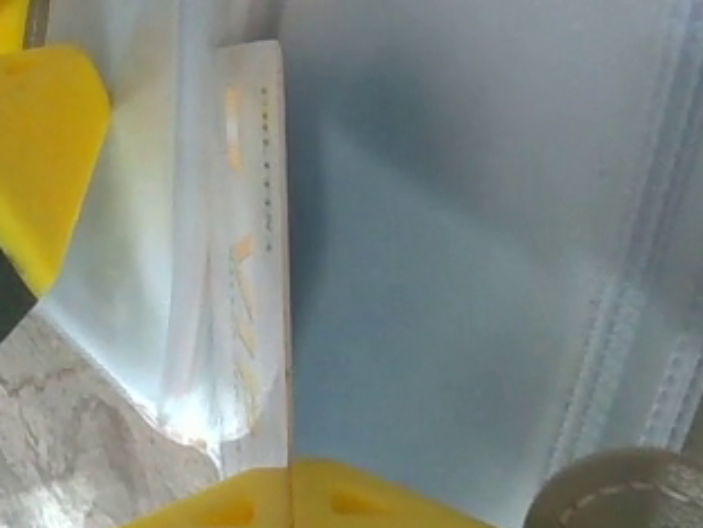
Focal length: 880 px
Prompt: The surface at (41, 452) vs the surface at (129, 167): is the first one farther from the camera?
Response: yes

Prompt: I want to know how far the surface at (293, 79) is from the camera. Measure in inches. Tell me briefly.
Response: About 5.1 in from the camera.

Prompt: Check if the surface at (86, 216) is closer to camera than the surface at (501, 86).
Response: no

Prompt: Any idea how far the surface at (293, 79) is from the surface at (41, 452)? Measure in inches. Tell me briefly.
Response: Somewhere around 5.3 in.

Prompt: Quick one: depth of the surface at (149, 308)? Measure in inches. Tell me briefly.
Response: Depth: 6.0 in.

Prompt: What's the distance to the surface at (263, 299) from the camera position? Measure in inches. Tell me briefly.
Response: 4.4 in or so.

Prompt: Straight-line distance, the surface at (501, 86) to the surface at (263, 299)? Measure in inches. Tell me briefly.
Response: It comes to 1.6 in.

